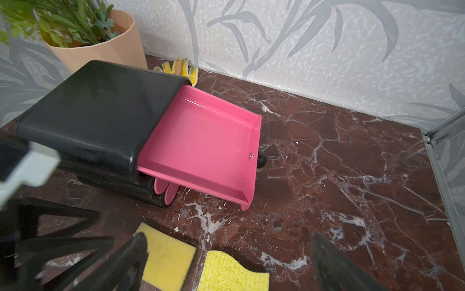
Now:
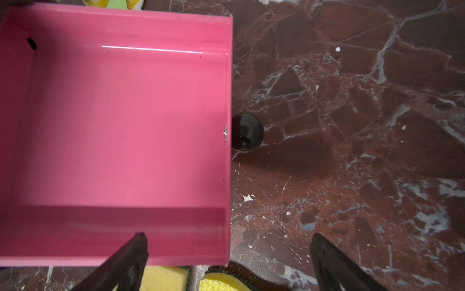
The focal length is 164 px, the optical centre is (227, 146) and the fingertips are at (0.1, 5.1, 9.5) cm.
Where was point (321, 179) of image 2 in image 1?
[285, 203]
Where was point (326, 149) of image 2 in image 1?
[289, 188]
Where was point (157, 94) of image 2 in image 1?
[216, 133]
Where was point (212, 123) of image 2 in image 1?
[243, 152]
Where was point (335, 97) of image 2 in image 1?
[294, 164]
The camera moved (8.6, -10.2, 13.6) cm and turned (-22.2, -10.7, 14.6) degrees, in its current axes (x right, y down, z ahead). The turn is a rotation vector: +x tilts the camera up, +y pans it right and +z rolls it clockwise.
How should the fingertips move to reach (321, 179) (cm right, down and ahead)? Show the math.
In image 1: (285, 203)
Lens distortion: small, but non-square pixels can throw off triangulation
Depth ≈ 20.0 cm
Right of the camera ≈ 11.6 cm
Down from the camera ≈ 3.7 cm
From the fingertips = (right, down, depth) − fingertips = (11.6, 3.7, 20.0) − (0.1, 5.1, 9.5) = (11.5, -1.4, 10.5) cm
If I closed now, would that point be between the fingertips? no
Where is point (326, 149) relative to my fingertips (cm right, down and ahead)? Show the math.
In image 1: (289, 188)
Lens distortion: small, but non-square pixels can throw off triangulation
Depth ≈ 20.4 cm
Right of the camera = (x − centre x) × depth ÷ focal length = (326 − 227) × 20.4 ÷ 164 = 12.3 cm
Down from the camera = (y − centre y) × depth ÷ focal length = (149 − 146) × 20.4 ÷ 164 = 0.4 cm
From the fingertips = (right, down, depth) − fingertips = (12.3, 0.4, 20.4) − (0.1, 5.1, 9.5) = (12.2, -4.7, 10.9) cm
If I closed now, would that point be between the fingertips? no
